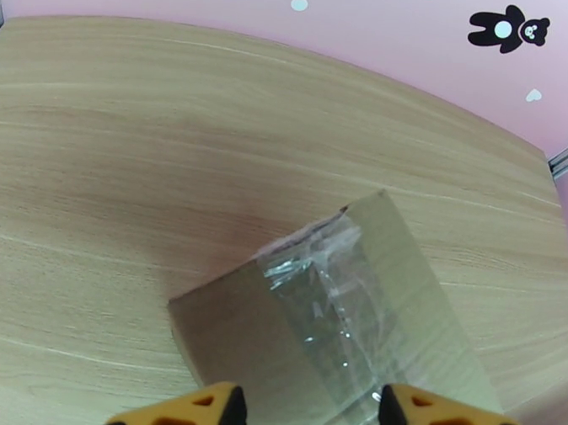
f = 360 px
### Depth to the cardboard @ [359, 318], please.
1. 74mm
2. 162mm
2

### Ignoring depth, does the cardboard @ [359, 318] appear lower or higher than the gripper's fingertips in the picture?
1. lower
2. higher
2

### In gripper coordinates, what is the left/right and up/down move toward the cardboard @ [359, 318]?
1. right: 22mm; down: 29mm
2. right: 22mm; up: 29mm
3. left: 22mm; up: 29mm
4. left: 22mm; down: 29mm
1

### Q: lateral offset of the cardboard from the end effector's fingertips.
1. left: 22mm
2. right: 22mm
2

